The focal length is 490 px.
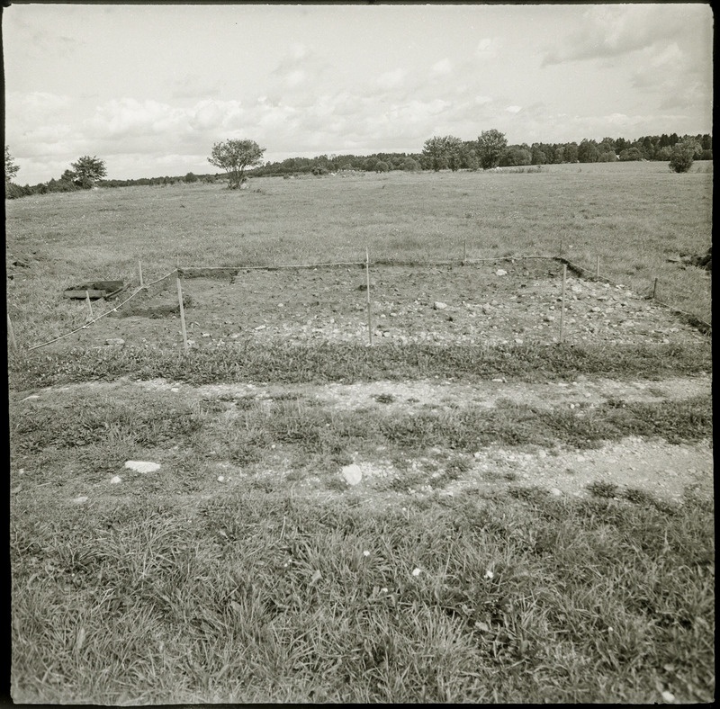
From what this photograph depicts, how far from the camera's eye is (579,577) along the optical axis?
3.40 m

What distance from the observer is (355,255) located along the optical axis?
1703cm

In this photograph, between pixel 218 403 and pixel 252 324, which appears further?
pixel 252 324

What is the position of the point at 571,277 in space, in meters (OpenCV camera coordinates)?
(5.72, -2.08, 13.35)

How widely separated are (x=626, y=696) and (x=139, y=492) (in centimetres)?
405

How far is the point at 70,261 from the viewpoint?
57.8ft

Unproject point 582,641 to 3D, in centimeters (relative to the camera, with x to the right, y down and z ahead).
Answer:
(133, 172, 295)

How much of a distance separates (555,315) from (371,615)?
8.52 m

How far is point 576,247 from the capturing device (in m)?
16.9

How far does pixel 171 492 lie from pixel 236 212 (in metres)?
29.8

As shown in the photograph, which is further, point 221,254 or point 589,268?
point 221,254

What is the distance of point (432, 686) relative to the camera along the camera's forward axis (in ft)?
9.11

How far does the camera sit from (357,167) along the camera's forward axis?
254ft

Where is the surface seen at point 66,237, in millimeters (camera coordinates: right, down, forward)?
(-14168, -5663, 23859)

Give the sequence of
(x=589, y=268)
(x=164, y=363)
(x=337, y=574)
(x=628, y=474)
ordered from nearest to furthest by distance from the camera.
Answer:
(x=337, y=574) < (x=628, y=474) < (x=164, y=363) < (x=589, y=268)

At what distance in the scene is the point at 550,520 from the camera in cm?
412

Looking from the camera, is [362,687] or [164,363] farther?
[164,363]

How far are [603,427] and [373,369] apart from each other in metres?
3.24

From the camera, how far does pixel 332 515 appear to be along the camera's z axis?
4.21m

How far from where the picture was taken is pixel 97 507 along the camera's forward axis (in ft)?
14.3

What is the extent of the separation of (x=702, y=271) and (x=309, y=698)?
613 inches

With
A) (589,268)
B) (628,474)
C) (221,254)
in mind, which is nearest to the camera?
(628,474)

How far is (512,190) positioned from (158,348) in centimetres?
3470
